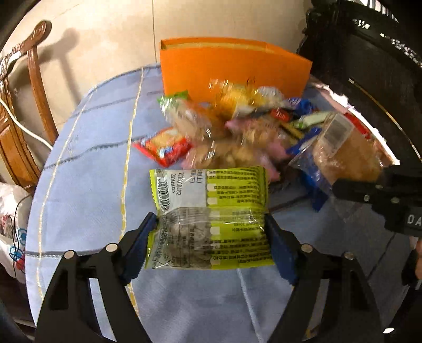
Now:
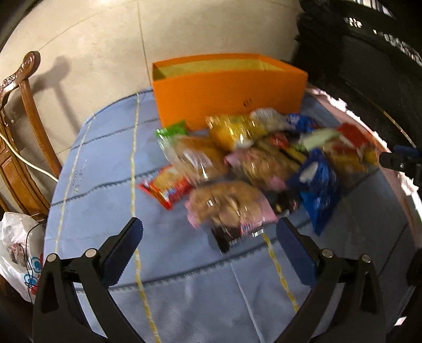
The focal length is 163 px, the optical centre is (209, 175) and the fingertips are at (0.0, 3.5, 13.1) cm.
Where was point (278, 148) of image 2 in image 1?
[278, 123]
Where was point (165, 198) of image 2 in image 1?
[161, 155]
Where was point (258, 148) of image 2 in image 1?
[259, 120]
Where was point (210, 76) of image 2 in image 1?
[216, 50]
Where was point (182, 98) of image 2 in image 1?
[188, 68]
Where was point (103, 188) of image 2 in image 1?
[98, 149]
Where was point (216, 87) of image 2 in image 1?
[222, 61]
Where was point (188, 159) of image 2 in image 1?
[189, 116]
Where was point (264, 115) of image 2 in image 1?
[267, 91]
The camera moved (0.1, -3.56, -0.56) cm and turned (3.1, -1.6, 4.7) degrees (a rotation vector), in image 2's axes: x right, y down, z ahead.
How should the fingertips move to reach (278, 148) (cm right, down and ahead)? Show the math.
Match in image 1: (278, 123)
Lens distortion: too large to triangulate
Depth: about 22.8 cm
Right of the camera: about 10.4 cm
Down from the camera: about -4.1 cm
Offset = (right, down, depth) - fingertips = (10.4, -4.1, 22.8) - (0.0, 3.5, 13.1) = (10.4, -7.6, 9.7) cm
If I closed now, would that point be between the fingertips? no
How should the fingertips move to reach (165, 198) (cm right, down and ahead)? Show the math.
Match in image 1: (161, 155)
Lens distortion: small
With the camera's turn undone = (161, 155) rotated by (-3.1, 1.6, -4.7) degrees = (165, 168)
Shift in y = 168 - 198 = -30 px
Pixels from centre = 168 - 175 = -7 px
Depth = (focal length * move down - pixels from centre * move ahead) / shift = (163 * (-3.56) - (-7) * (-0.56)) / (-30) = (-580.28 - 3.92) / (-30) = -584.2 / (-30) = 19.5 cm
Right of the camera = (x - centre x) * depth / focal length = (165 - 209) * 19.5 / 163 = -5.3 cm
Down from the camera = (y - centre y) * depth / focal length = (198 - 175) * 19.5 / 163 = 2.8 cm
Offset = (right, down, depth) - fingertips = (-5.3, 2.8, 19.5) - (0.0, 3.5, 13.1) = (-5.3, -0.7, 6.4) cm
If I closed now, would that point be between the fingertips? no
